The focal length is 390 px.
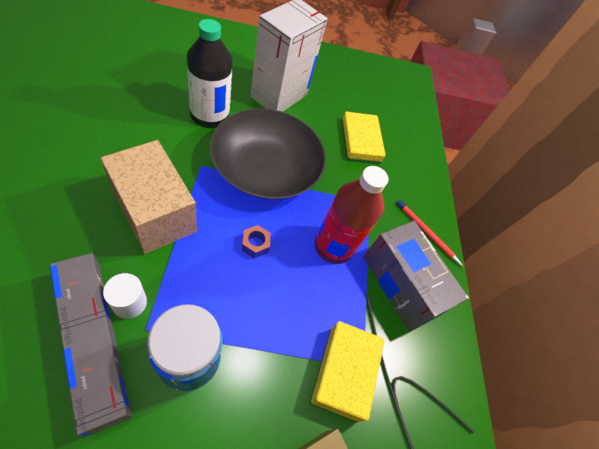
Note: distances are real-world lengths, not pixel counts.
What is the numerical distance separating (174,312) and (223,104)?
370mm

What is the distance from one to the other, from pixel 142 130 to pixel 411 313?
50.3cm

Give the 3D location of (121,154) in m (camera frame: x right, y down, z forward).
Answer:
(-0.232, -0.091, 0.505)

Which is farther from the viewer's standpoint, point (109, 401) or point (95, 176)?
point (95, 176)

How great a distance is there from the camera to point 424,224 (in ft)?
2.088

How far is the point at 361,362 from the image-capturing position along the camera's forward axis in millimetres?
470

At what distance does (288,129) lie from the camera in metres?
0.661

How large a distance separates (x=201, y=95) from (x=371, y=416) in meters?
0.518

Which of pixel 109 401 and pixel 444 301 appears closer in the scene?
pixel 109 401

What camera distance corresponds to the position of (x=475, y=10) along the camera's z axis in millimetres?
2298

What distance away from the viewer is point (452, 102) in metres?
1.728

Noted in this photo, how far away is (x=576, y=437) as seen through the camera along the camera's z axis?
622 mm

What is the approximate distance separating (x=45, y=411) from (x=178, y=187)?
28.7cm

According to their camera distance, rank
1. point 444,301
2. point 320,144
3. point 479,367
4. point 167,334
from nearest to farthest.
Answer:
point 167,334 < point 444,301 < point 479,367 < point 320,144

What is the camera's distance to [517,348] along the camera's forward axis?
0.779 metres

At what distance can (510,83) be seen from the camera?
7.830ft

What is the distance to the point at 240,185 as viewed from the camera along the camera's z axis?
0.591 m

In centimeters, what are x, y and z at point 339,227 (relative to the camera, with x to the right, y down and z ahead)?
(5.2, 0.4, 49.7)

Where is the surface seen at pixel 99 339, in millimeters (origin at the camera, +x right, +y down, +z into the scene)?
(-220, 127, 427)

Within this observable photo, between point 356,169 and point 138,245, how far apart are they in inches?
14.81

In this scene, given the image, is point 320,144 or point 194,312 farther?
point 320,144

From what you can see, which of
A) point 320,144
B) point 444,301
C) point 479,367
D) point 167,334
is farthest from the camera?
point 320,144

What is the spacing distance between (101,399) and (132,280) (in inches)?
5.12
